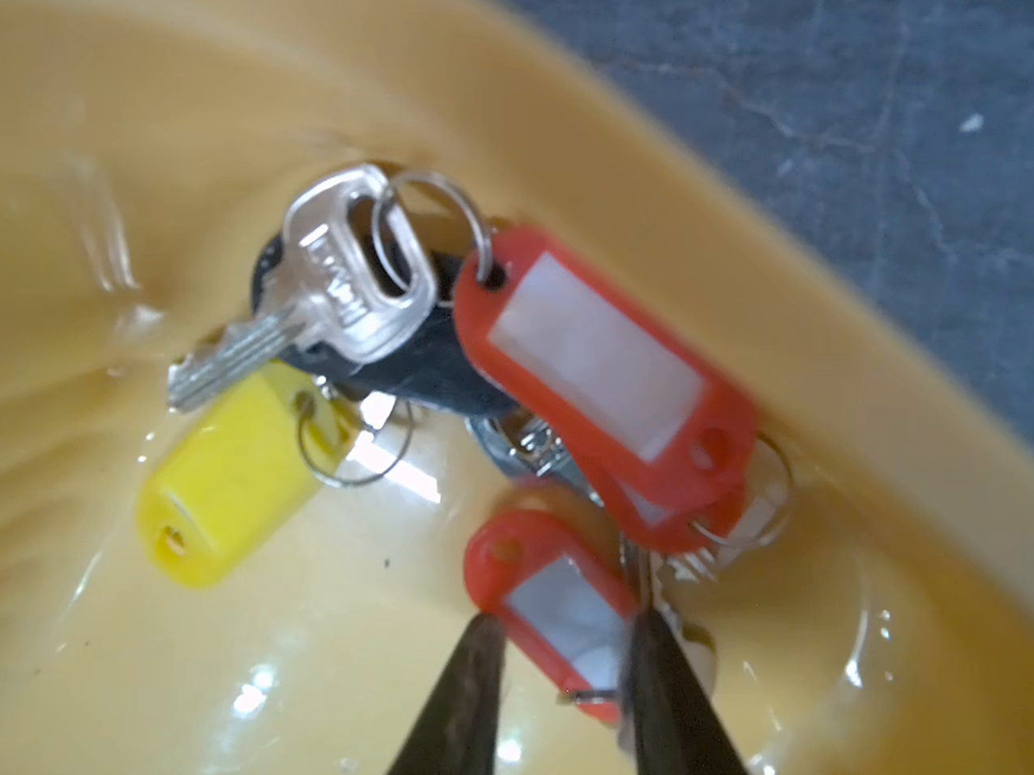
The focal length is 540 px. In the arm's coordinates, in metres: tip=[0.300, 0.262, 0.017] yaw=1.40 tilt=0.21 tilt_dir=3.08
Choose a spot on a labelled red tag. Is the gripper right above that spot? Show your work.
Labelled red tag: pixel (638, 405)
Where the gripper would land: (568, 625)
Gap right in the picture ~ 0.010 m
Gap up in the picture ~ 0.042 m
Picture right, in the arm's axes = (cos(yaw), sin(yaw)) = (cos(1.40), sin(1.40)) = (0.170, 0.985)
Picture up, in the arm's axes = (-sin(yaw), cos(yaw)) = (-0.985, 0.170)
Move = gap right * picture right + gap up * picture up = 0.010 * (0.170, 0.985) + 0.042 * (-0.985, 0.170) = (-0.040, 0.017) m
Target = tip + move = (0.300, 0.262) + (-0.040, 0.017) = (0.260, 0.279) m
Distance to move = sqrt((-0.040)**2 + 0.017**2) = 0.043 m
Lined up (within 0.02 m)? 0.043 >= 0.02, so no
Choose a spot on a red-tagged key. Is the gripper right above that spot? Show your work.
Red-tagged key: pixel (536, 576)
Where the gripper would land: (568, 625)
Gap right in the picture ~ -0.006 m
Gap up in the picture ~ 0.010 m
Picture right, in the arm's axes = (cos(yaw), sin(yaw)) = (cos(1.40), sin(1.40)) = (0.170, 0.985)
Picture up, in the arm's axes = (-sin(yaw), cos(yaw)) = (-0.985, 0.170)
Move = gap right * picture right + gap up * picture up = -0.006 * (0.170, 0.985) + 0.010 * (-0.985, 0.170) = (-0.011, -0.004) m
Target = tip + move = (0.300, 0.262) + (-0.011, -0.004) = (0.289, 0.258) m
Distance to move = sqrt((-0.011)**2 + (-0.004)**2) = 0.012 m
Lined up (within 0.02 m)? 0.012 < 0.02, so yes
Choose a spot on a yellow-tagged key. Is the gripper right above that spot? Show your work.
Yellow-tagged key: pixel (230, 483)
Where the gripper would land: (568, 625)
Gap right in the picture ~ -0.056 m
Gap up in the picture ~ 0.026 m
Picture right, in the arm's axes = (cos(yaw), sin(yaw)) = (cos(1.40), sin(1.40)) = (0.170, 0.985)
Picture up, in the arm's axes = (-sin(yaw), cos(yaw)) = (-0.985, 0.170)
Move = gap right * picture right + gap up * picture up = -0.056 * (0.170, 0.985) + 0.026 * (-0.985, 0.170) = (-0.035, -0.051) m
Target = tip + move = (0.300, 0.262) + (-0.035, -0.051) = (0.265, 0.211) m
Distance to move = sqrt((-0.035)**2 + (-0.051)**2) = 0.062 m
Lined up (within 0.02 m)? 0.062 >= 0.02, so no
